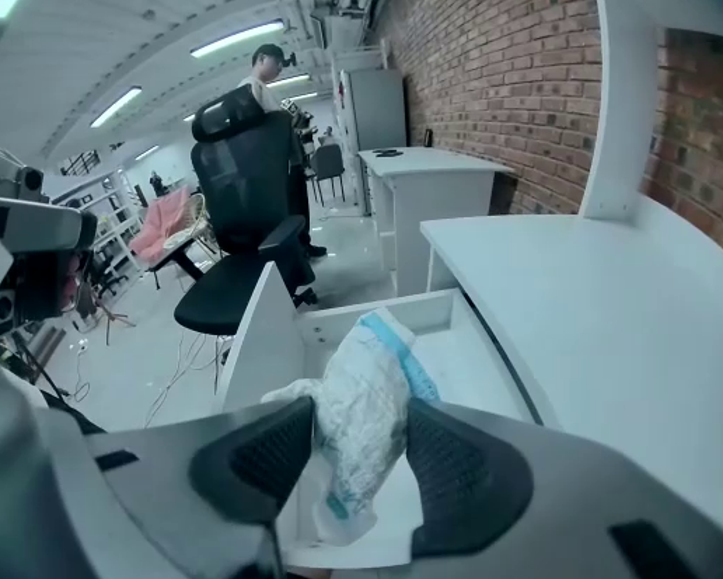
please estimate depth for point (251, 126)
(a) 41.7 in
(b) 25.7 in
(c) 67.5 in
b
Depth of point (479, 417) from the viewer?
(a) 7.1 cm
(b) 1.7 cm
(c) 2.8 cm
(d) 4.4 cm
a
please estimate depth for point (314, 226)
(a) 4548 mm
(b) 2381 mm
b
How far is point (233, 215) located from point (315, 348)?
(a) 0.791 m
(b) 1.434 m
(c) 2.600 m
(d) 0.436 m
a
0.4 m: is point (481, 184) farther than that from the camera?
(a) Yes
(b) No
a
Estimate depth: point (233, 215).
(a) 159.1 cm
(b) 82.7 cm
b
